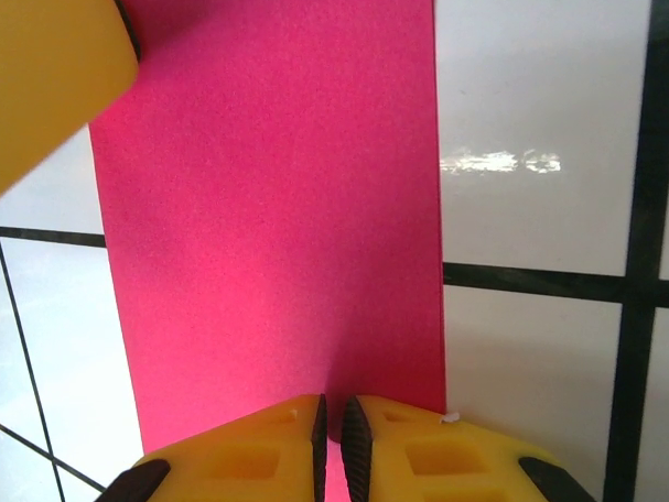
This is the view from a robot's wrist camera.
Q: Which lies at the greater depth: the surface at 451,149 or the surface at 125,98?
A: The surface at 125,98
Q: what depth is the surface at 64,203 at
No need to be exact.
A: 132 mm
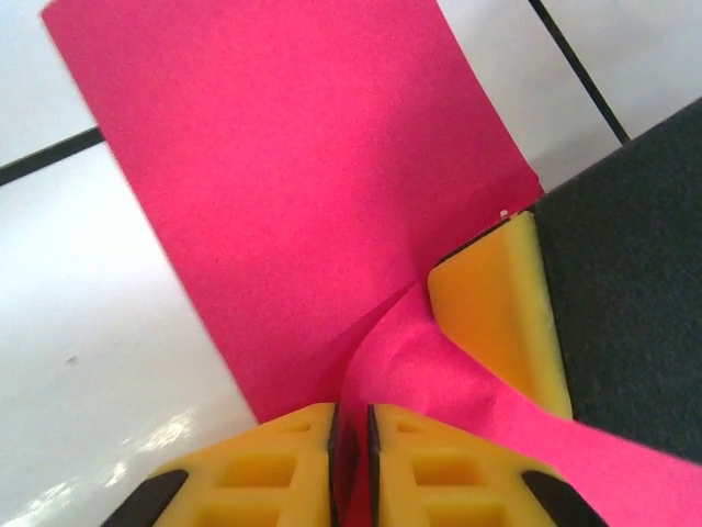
Q: what depth is the surface at 111,166 at
No need to be exact.
A: 98 mm
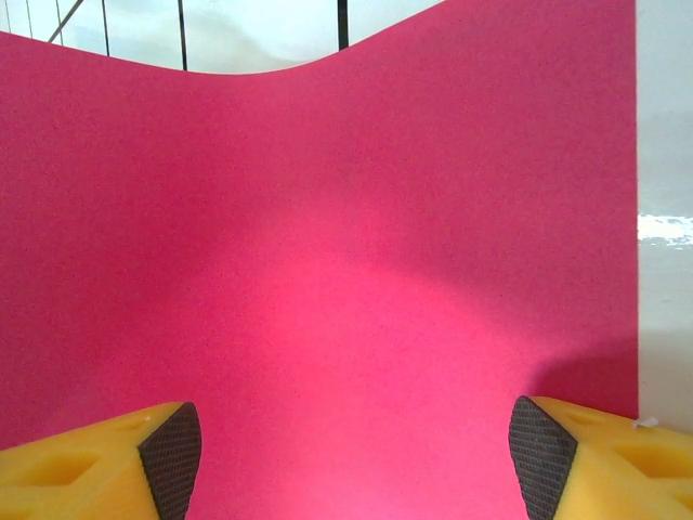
Q: what depth is the surface at 412,322 at
No need to be exact.
A: 113 mm
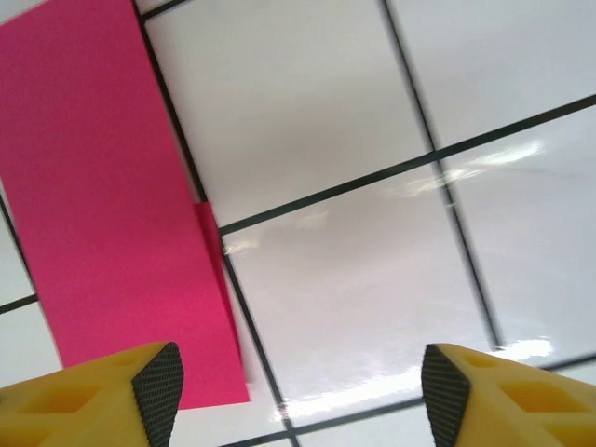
Q: what depth is the surface at 118,246 at
No need to be exact.
A: 174 mm
